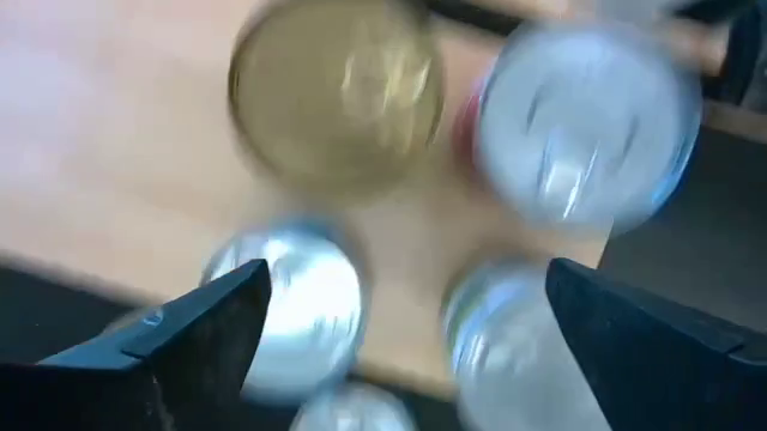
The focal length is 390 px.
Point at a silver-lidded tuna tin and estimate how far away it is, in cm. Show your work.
Location: (313, 334)
Edges: (265, 230), (322, 388)
Apparent span = √((322 - 265)² + (388 - 230)²) = 168 px
Physical span ≈ 8.7 cm
Depth = focal length · physical span / apparent span = 390 · 8.7 / 168 = 20.2 cm
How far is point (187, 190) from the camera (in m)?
0.226
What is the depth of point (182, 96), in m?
0.221
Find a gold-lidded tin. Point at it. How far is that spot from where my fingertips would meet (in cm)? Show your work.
Where the fingertips would meet: pixel (420, 282), depth ≈ 10.9 cm
Gold-lidded tin: pixel (337, 71), depth ≈ 15.8 cm
Ahead = object depth - fingertip depth = 15.8 - 10.9 = 4.9 cm
Right of the fingertips ≈ -2.9 cm
Down from the fingertips ≈ -7.8 cm
Straight-line distance = √(ahead² + right² + down²) = √(4.9² + (-2.9)² + (-7.8)²) = 9.7 cm
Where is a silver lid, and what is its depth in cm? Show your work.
Location: (357, 407)
Edges: (302, 407), (404, 407)
Apparent span = 404 - 302 = 102 px
Physical span ≈ 6.9 cm
Depth = focal length · physical span / apparent span = 390 · 6.9 / 102 = 26.4 cm
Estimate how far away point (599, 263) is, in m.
0.262
